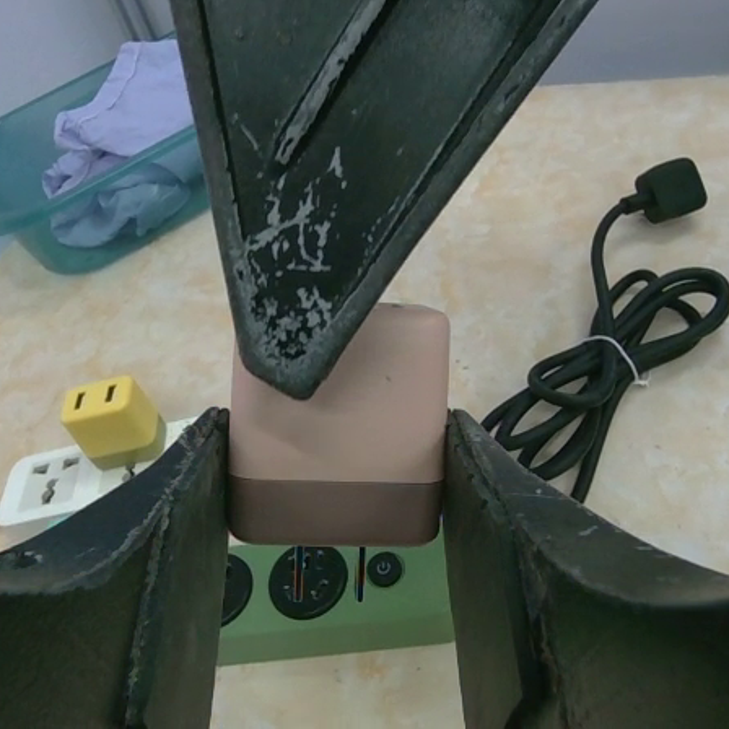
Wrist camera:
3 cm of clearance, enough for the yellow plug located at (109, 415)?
nope

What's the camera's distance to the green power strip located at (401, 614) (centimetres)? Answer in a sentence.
The estimated depth of the green power strip located at (401, 614) from the camera is 29.4 cm.

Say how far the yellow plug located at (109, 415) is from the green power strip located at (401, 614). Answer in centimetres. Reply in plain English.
Straight-line distance, the yellow plug located at (109, 415) to the green power strip located at (401, 614): 17.7 cm.

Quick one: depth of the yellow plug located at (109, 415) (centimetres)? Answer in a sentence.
Looking through the camera, the yellow plug located at (109, 415) is about 36.3 cm away.

